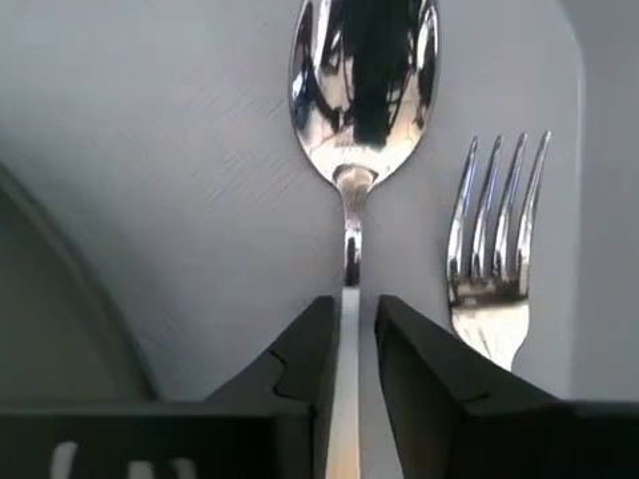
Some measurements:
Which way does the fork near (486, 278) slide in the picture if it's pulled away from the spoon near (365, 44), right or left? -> right
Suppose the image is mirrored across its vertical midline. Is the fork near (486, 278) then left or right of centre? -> left
